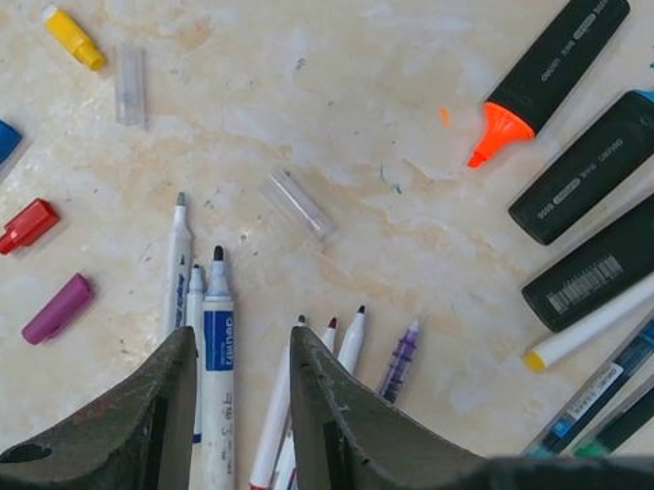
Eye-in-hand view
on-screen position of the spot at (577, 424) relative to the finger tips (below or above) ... below
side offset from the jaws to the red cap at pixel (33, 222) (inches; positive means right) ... -4.3
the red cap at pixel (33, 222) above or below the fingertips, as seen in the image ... above
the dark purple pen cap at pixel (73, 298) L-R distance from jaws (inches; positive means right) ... -3.4
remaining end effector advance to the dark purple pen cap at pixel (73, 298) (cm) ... 9.3
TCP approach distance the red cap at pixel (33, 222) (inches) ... 4.9
